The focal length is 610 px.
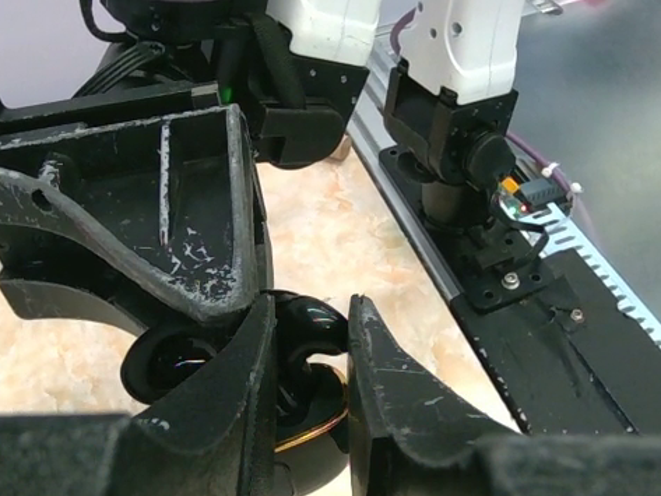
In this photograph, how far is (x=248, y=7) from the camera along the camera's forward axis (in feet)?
0.895

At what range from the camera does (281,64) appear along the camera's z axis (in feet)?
0.940

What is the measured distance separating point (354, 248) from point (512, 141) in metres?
0.197

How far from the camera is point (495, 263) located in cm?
47.6

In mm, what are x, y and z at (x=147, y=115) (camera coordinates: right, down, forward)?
(-63, -45, 203)

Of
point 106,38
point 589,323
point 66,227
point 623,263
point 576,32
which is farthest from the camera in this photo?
point 576,32

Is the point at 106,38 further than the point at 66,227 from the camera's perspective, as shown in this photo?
Yes

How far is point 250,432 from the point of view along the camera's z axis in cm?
9.3

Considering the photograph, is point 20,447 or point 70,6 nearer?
point 20,447

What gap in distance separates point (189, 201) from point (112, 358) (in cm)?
33.5

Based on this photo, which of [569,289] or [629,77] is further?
[629,77]

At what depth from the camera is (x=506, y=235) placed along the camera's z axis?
1.636ft

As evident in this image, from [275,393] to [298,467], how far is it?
0.029 meters

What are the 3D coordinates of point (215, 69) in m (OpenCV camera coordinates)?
(-0.055, -0.086, 0.287)

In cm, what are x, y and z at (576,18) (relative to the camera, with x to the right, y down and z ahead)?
(29.2, -27.3, 71.5)

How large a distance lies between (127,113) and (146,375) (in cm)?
9.5

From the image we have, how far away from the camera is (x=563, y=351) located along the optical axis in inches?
17.28

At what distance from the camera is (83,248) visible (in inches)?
8.47

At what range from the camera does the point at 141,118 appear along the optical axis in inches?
8.03

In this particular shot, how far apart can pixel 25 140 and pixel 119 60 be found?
0.070m

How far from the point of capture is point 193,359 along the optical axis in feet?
0.516

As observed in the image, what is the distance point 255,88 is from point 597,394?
1.006 ft

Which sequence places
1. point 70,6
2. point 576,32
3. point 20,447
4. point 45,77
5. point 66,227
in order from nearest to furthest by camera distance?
point 20,447
point 66,227
point 70,6
point 45,77
point 576,32
